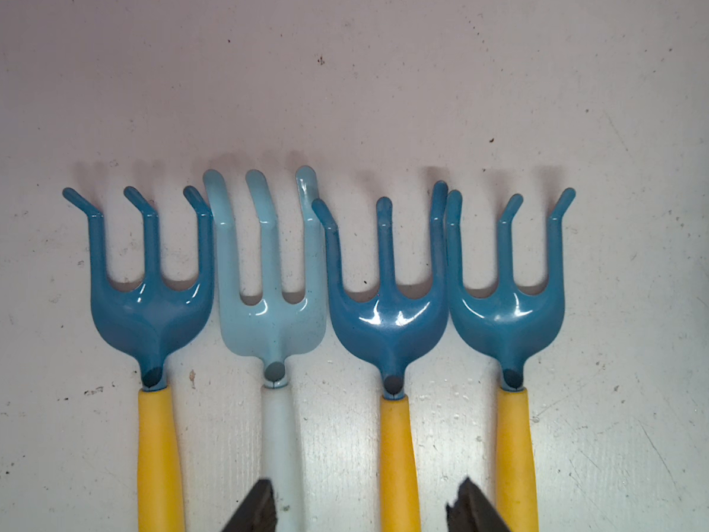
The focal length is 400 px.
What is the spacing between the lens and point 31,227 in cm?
23.6

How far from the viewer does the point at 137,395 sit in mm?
228

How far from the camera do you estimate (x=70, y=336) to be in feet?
0.79

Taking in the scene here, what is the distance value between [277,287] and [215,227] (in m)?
0.05

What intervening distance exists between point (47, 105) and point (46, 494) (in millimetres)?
219

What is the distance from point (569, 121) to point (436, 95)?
3.22 inches

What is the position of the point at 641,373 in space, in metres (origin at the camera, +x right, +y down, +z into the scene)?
(0.183, 0.065, 0.249)

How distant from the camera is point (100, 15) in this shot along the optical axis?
231 mm

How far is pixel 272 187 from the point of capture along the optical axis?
238 mm

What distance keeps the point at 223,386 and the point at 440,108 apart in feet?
0.67

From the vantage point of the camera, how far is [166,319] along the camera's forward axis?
9.11 inches

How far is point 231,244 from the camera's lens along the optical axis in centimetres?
23.7

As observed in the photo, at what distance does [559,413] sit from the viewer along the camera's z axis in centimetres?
25.0

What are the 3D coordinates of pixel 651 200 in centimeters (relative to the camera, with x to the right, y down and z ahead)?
(18.4, -3.8, 24.4)

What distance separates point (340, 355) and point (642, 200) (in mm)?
206

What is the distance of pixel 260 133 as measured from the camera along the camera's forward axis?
0.24 metres

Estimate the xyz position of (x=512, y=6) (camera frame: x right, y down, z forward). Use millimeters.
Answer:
(93, -142, 236)

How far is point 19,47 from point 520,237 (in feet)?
1.01
